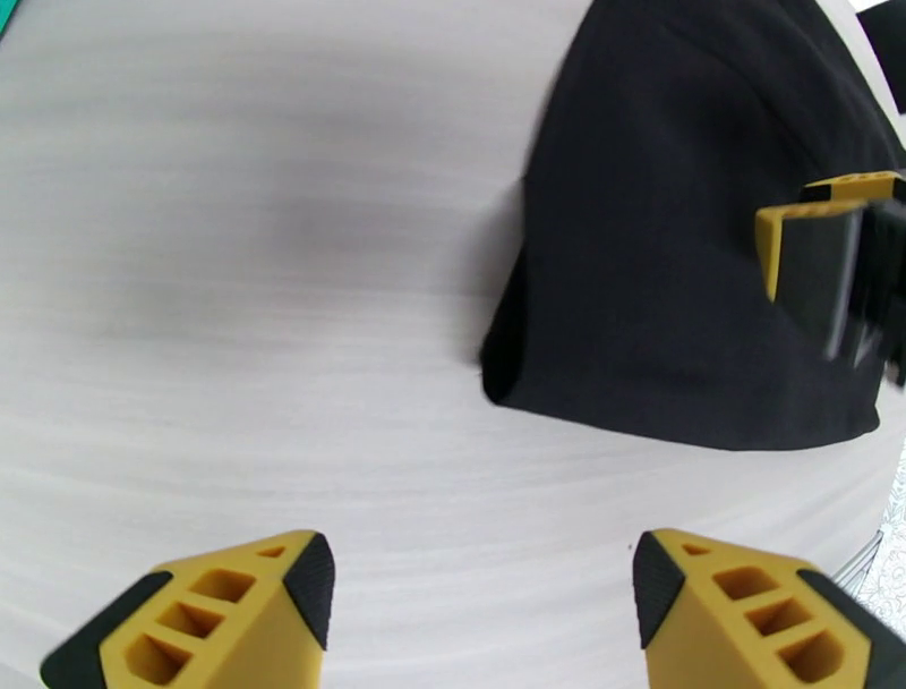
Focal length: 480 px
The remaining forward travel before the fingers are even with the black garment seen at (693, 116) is 7 inches.
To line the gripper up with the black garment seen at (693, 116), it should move 5 inches to the right and 4 inches up.
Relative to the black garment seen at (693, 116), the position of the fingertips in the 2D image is lower.
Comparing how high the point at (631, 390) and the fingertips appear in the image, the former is higher.
